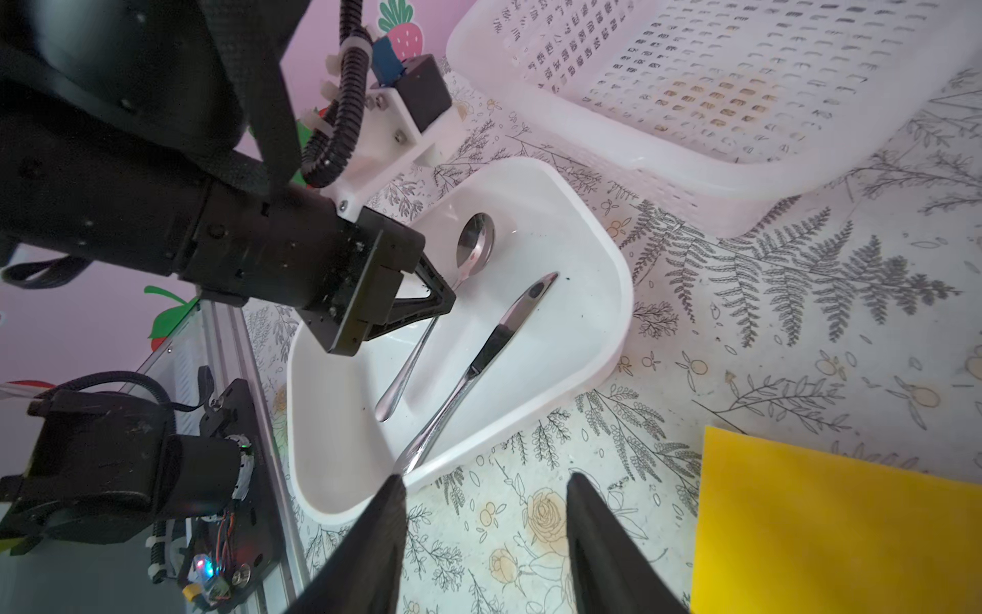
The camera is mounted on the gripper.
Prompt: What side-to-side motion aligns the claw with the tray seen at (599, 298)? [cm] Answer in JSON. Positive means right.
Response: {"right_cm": 8.2}

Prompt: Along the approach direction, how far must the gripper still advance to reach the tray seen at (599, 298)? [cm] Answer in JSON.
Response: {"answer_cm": 15.3}

